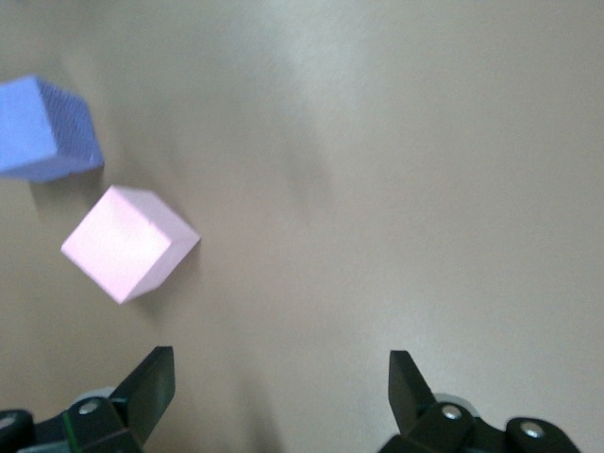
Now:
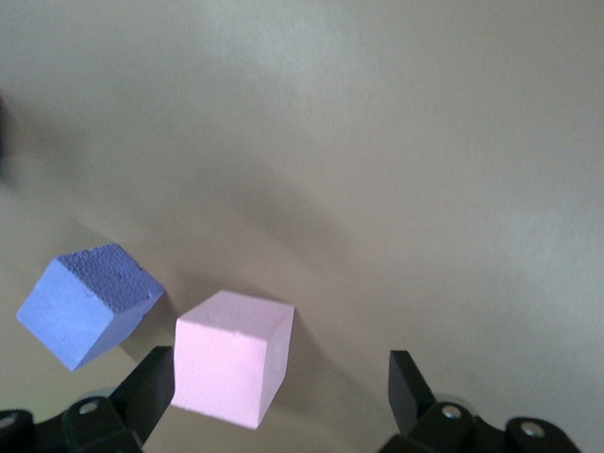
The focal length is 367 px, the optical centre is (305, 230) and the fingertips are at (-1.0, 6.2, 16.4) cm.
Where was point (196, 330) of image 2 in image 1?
[121, 205]
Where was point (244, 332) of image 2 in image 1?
[158, 227]
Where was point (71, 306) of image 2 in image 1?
[22, 124]
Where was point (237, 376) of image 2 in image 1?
[130, 256]
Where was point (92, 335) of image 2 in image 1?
[24, 157]
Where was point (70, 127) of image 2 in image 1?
out of view
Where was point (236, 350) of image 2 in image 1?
[143, 236]
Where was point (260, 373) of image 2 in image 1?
[150, 265]
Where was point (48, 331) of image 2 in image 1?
out of view
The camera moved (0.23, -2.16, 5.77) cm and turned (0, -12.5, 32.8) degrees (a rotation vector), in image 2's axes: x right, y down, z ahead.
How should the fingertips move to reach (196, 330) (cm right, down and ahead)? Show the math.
Match in image 1: (121, 205)
Lens distortion: small
Corrected for the turn = (121, 205) rotated by (0, 12.5, -32.8) degrees = (223, 281)
Disparity in y = 281 - 330 = -49 px
Pixels from centre = 281 - 230 = 51 px
Depth = (focal length * move down - pixels from centre * move ahead) / disparity = (367 * (-2.16) - 51 * 5.77) / (-49) = (-792.72 - 294.27) / (-49) = -1086.99 / (-49) = 22.2 cm
Right of the camera = (x - centre x) * depth / focal length = (196 - 305) * 22.2 / 367 = -6.6 cm
Down from the camera = (y - centre y) * depth / focal length = (330 - 230) * 22.2 / 367 = 6.0 cm
From the fingertips = (right, down, depth) - fingertips = (-6.6, 6.0, 22.2) - (-1.0, 6.2, 16.4) = (-5.6, -0.2, 5.8) cm
Between the fingers? no
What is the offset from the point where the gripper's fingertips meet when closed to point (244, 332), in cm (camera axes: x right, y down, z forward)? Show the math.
Match in image 1: (158, 227)
Lens distortion: small
Corrected for the turn = (158, 227) rotated by (0, 12.5, -32.8) degrees = (261, 281)
Disparity in y = 281 - 332 = -51 px
Pixels from centre = 281 - 230 = 51 px
Depth = (focal length * move down - pixels from centre * move ahead) / disparity = (367 * (-2.16) - 51 * 5.77) / (-51) = (-792.72 - 294.27) / (-51) = -1086.99 / (-51) = 21.3 cm
Right of the camera = (x - centre x) * depth / focal length = (244 - 305) * 21.3 / 367 = -3.5 cm
Down from the camera = (y - centre y) * depth / focal length = (332 - 230) * 21.3 / 367 = 5.9 cm
From the fingertips = (right, down, depth) - fingertips = (-3.5, 5.9, 21.3) - (-1.0, 6.2, 16.4) = (-2.5, -0.3, 4.9) cm
Between the fingers? no
